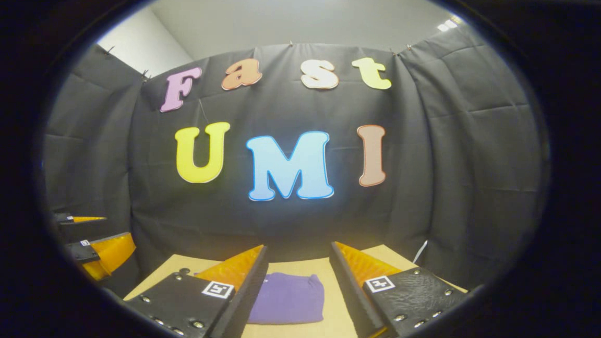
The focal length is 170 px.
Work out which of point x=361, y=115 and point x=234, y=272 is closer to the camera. point x=234, y=272
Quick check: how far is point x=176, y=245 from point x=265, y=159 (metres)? approximately 0.738 meters
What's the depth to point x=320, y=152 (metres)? approximately 0.699 meters
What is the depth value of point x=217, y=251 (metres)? approximately 0.651 meters
